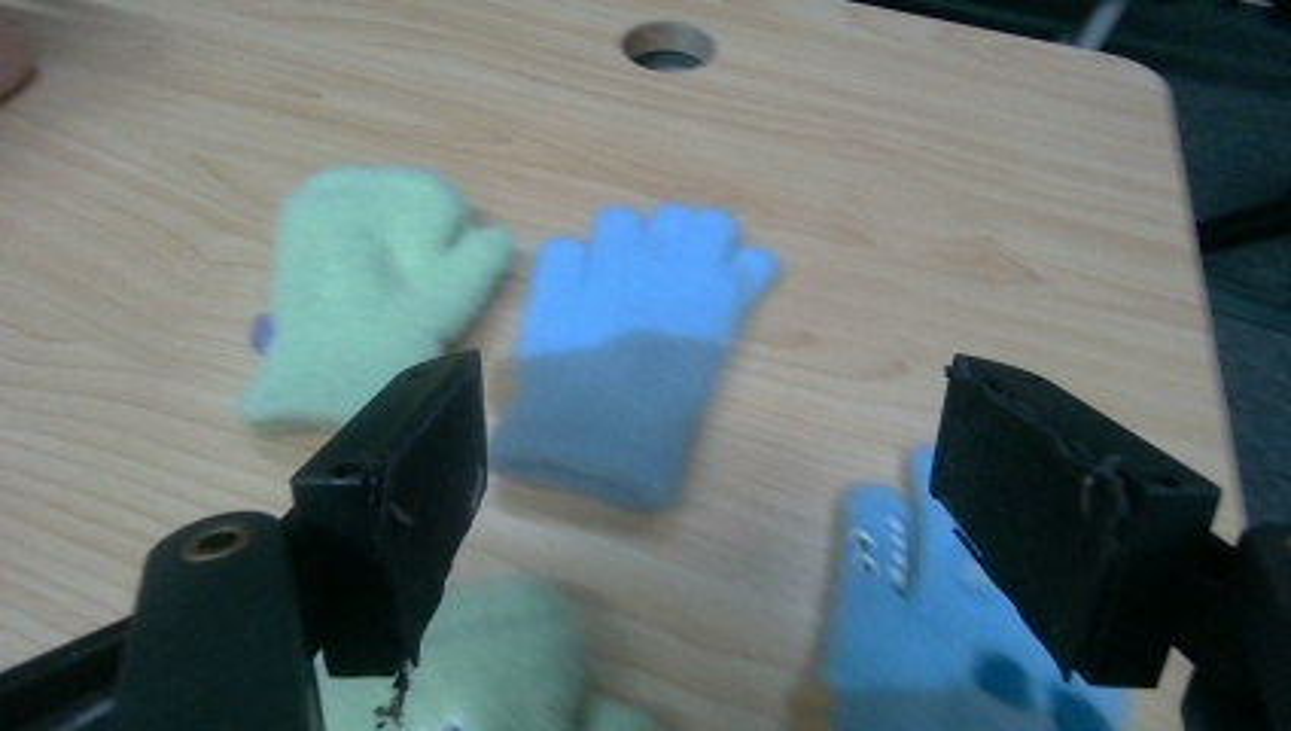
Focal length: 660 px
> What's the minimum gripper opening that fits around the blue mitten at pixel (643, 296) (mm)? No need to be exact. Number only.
70
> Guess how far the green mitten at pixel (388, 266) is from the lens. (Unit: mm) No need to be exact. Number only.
227
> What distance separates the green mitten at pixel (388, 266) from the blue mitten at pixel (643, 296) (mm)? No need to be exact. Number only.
89
